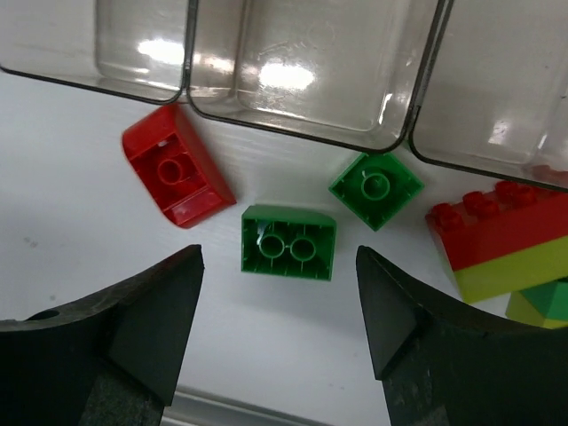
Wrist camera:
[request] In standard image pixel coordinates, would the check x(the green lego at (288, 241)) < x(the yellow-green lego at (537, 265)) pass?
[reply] Yes.
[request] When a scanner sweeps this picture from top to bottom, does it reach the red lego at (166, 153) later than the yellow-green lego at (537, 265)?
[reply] No.
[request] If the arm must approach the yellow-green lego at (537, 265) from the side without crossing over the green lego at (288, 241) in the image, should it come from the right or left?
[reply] Right.
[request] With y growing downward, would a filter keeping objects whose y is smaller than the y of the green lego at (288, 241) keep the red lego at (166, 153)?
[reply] Yes.
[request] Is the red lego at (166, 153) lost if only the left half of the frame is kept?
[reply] No.
